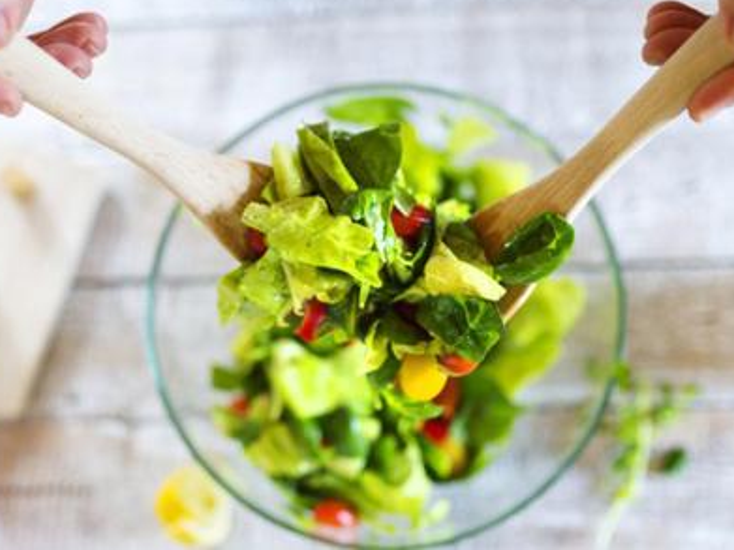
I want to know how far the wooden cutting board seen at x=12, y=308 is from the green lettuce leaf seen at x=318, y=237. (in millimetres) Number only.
411
